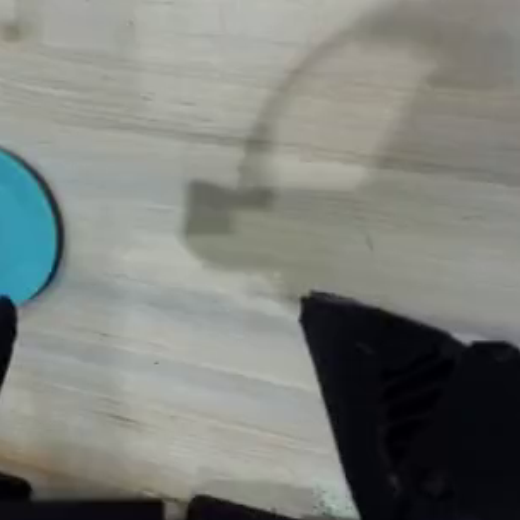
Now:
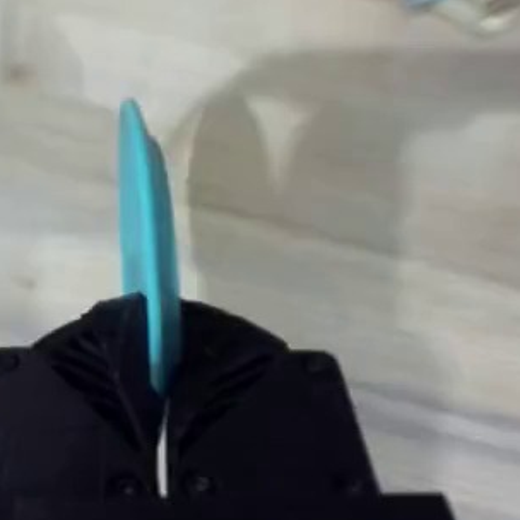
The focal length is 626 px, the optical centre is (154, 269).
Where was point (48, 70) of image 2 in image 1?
[41, 24]
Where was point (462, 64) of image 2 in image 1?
out of view
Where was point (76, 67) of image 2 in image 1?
[66, 16]
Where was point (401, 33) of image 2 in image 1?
out of view
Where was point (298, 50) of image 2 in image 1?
out of view
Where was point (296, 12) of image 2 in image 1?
out of view
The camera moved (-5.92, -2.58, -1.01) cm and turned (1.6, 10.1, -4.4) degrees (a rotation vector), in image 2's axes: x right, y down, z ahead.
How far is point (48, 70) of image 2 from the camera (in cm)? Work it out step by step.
Match in image 1: (41, 24)
Lens distortion: small
With the camera's turn undone = (41, 24) rotated by (-1.6, -10.1, 4.4) degrees = (-56, 21)
Disparity in x = -56 − 48 = -104 px
Pixels from centre = -56 − 154 = -210 px
Depth = (focal length × move right − pixels from centre × move ahead) ÷ disparity = (626 × (-5.92) − (-210) × (-1.01)) ÷ (-104) = (-3705.92 − 212.1) ÷ (-104) = -3918.02 ÷ (-104) = 37.7 cm
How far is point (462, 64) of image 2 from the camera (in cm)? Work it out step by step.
Match in image 1: out of view, so can't triangulate
Estimated depth ≈ 34.7 cm
